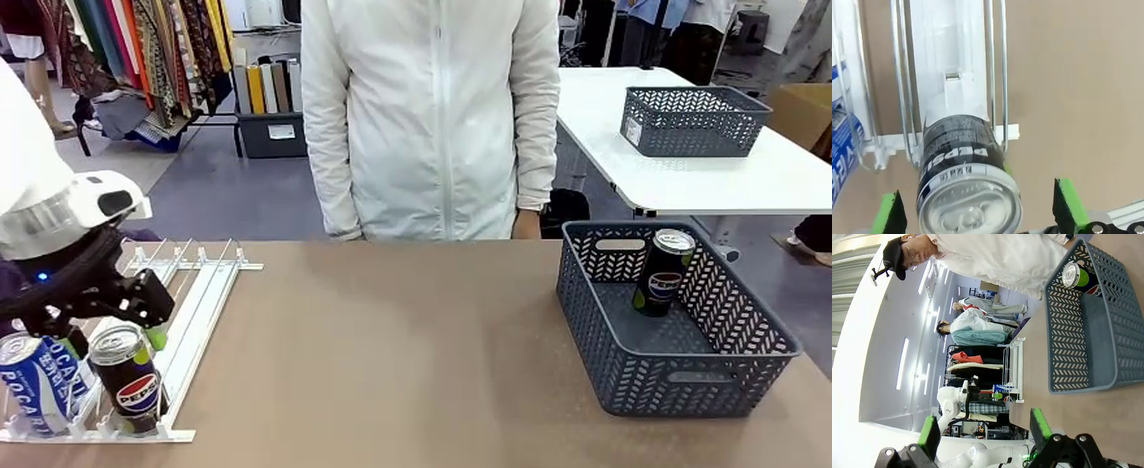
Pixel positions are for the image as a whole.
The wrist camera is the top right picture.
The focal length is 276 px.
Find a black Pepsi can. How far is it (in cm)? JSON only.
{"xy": [959, 160], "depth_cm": 14.0}
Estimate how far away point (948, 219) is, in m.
0.134
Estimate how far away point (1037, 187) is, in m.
0.314
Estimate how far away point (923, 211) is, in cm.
13.0
